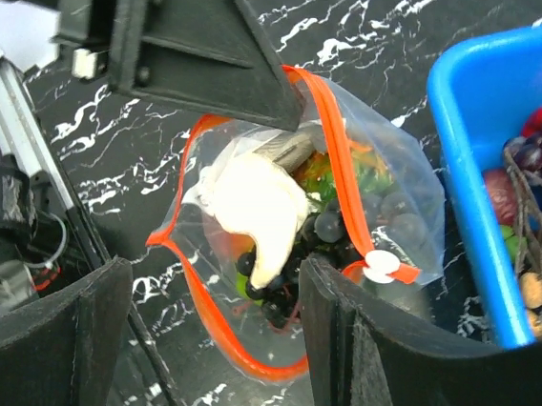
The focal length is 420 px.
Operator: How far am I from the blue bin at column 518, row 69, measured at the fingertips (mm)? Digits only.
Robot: 325
